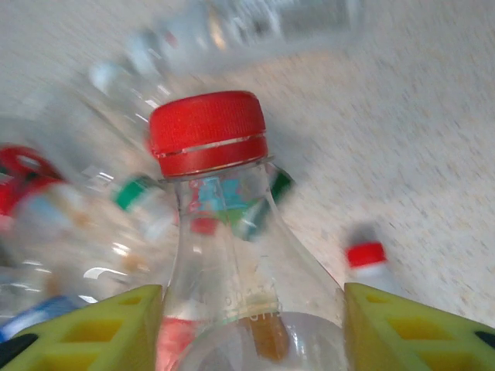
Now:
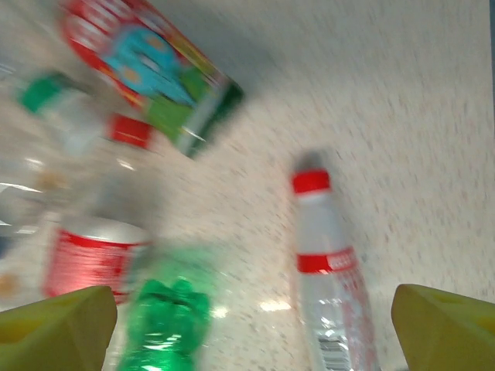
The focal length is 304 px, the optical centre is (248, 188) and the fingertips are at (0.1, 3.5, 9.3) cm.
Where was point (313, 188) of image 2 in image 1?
[369, 262]
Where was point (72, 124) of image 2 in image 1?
[151, 216]
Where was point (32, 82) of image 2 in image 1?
[124, 185]
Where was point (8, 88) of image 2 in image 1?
[107, 190]
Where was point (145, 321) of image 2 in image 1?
out of view
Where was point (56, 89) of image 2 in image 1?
[141, 189]
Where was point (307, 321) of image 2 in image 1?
out of view
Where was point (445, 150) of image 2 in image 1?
out of view
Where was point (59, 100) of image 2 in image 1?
[143, 197]
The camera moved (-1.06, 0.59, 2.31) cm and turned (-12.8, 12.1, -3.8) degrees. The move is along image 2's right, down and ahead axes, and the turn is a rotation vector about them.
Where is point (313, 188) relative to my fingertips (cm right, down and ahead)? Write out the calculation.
In image 1: (369, 262)
Lens distortion: small
Without the rotation = (369, 262) rotated by (12.8, -12.1, 3.8) degrees = (294, 195)
Parallax in x = 294 − 313 = -19 px
Pixels from centre = 294 − 248 = 46 px
Depth = (focal length × move right − pixels from centre × move ahead) ÷ parallax = (304 × (-1.06) − 46 × 2.31) ÷ (-19) = (-322.24 − 106.26) ÷ (-19) = -428.5 ÷ (-19) = 22.6 cm
Right of the camera = (x − centre x) × depth ÷ focal length = (313 − 248) × 22.6 ÷ 304 = 4.8 cm
Down from the camera = (y − centre y) × depth ÷ focal length = (188 − 188) × 22.6 ÷ 304 = 0.0 cm
From the fingertips = (right, down, depth) − fingertips = (4.8, 0.0, 22.6) − (0.1, 3.5, 9.3) = (4.7, -3.5, 13.3) cm
Between the fingers? no
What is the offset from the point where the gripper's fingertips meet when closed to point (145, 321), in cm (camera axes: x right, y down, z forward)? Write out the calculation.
In image 1: out of view, so can't triangulate
Depth ≈ 20.8 cm
Right of the camera ≈ -7.2 cm
Down from the camera ≈ 9.2 cm
From the fingertips = (right, down, depth) − fingertips = (-7.2, 9.2, 20.8) − (0.1, 3.5, 9.3) = (-7.3, 5.7, 11.5) cm
Between the fingers? no
